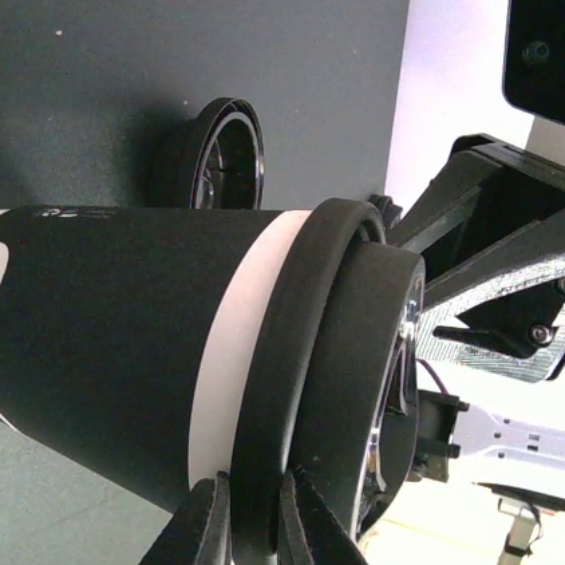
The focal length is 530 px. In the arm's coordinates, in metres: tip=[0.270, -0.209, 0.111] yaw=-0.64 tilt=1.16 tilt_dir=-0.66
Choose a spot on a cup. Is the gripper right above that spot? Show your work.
Cup: at (101, 348)
Going straight down, the gripper lands at: (147, 471)
Error right in the picture ≈ 0.005 m (measured in the arm's xy plane; from this camera angle, the point appears left of the landing spot)
Error up in the picture ≈ 0.022 m
Picture right, in the arm's axes = (cos(yaw), sin(yaw)) = (cos(-0.64), sin(-0.64)) = (0.802, -0.597)
Picture up, in the arm's axes = (-sin(yaw), cos(yaw)) = (0.597, 0.802)
Move = error right × picture right + error up × picture up = 0.005 × (0.802, -0.597) + 0.022 × (0.597, 0.802) = (0.017, 0.015) m
Target = tip + move = (0.270, -0.209) + (0.017, 0.015) = (0.287, -0.194) m
Length of the move = √(0.017² + 0.015²) = 0.023 m
Lined up (within 0.02 m)? 0.023 ≥ 0.02, so no
